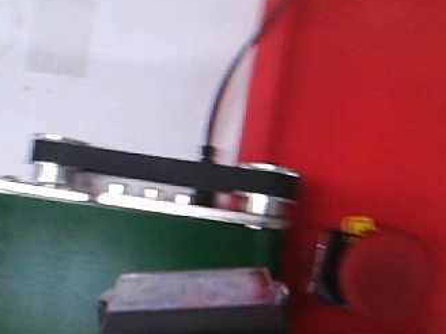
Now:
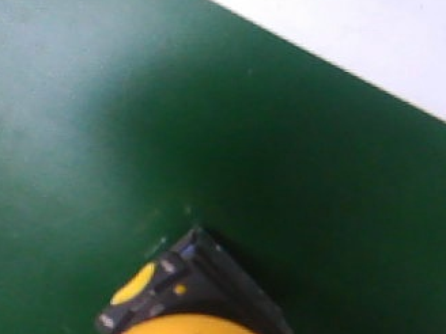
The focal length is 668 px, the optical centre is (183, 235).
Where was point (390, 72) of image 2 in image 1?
out of view
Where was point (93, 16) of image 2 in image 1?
out of view
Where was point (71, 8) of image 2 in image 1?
out of view
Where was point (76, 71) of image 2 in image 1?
out of view
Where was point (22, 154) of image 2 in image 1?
out of view
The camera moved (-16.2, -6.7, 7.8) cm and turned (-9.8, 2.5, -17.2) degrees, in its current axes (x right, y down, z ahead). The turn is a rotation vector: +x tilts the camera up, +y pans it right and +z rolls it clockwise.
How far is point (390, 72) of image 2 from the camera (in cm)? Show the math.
Match in image 1: out of view, so can't triangulate
Depth ~ 24.1 cm
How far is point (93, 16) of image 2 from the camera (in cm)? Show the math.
Match in image 1: out of view, so can't triangulate
Depth ~ 16.9 cm
